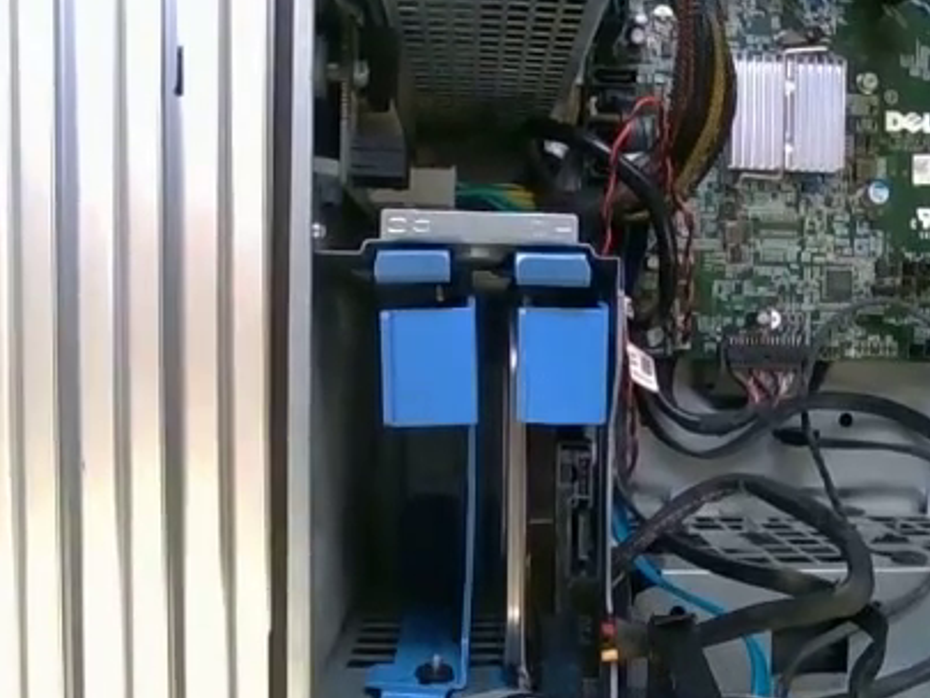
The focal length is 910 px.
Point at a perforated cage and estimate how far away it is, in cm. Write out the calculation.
Pixel: (494, 44)
Opposite edges: (400, 44), (583, 51)
Size in the image = sqrt((583 - 400)**2 + (51 - 44)**2) = 183 px
Real size ~ 4.9 cm
Depth = focal length * real size / size in the image = 910 * 4.9 / 183 = 24.4 cm
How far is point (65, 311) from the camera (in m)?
0.340
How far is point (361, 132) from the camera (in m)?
0.222
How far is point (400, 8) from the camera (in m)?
0.213
